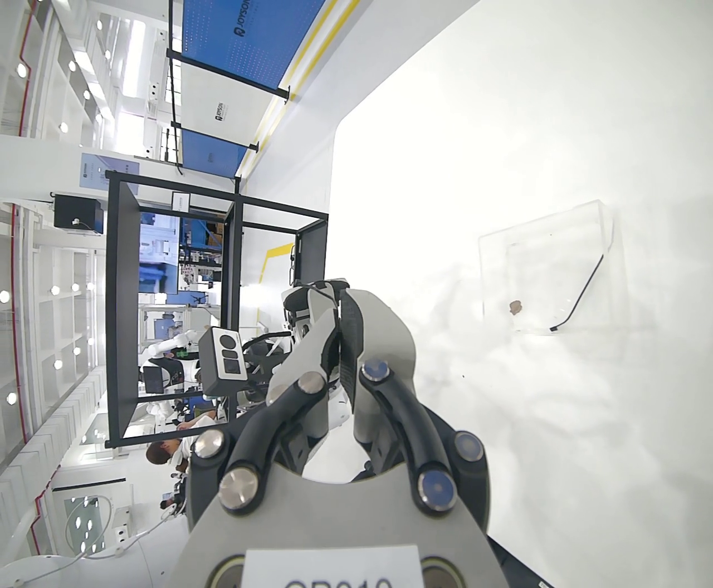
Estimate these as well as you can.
The camera is separated from the white table @ x=556, y=110 by 23 cm.
The depth of the spot at pixel x=524, y=412 is 25 cm.
From the viewpoint of this photo, the spot at pixel x=385, y=187 is 44 cm away.
From the lens, the spot at pixel x=379, y=457 is about 8 cm away.
The camera depth at the spot at pixel x=240, y=3 is 183 cm.
Relative to the camera, the spot at pixel x=115, y=114 sits at a depth of 415 cm.
From the lens, the spot at pixel x=504, y=216 is about 27 cm away.
The real-world distance between the spot at pixel x=524, y=412 and the white table @ x=556, y=110 is approximately 28 cm.
